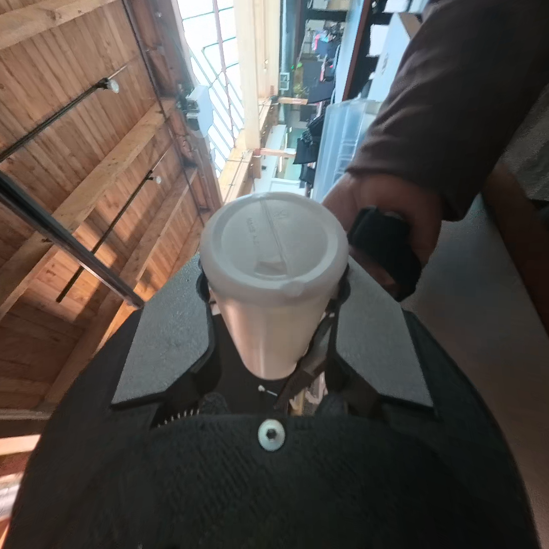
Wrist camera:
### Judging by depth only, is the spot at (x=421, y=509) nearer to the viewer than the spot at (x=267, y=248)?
Yes

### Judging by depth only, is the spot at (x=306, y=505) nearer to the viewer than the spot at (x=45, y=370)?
Yes

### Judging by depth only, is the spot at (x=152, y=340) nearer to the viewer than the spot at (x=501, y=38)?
Yes

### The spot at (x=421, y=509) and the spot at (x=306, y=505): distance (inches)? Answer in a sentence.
The estimated distance from the spot at (x=306, y=505) to the spot at (x=421, y=509) is 0.8 inches.

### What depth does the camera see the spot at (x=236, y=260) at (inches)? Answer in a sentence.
As far as I can tell, the spot at (x=236, y=260) is 3.9 inches from the camera.

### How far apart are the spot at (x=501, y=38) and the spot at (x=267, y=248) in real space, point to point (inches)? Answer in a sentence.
The distance of the spot at (x=501, y=38) from the spot at (x=267, y=248) is about 6.2 inches.

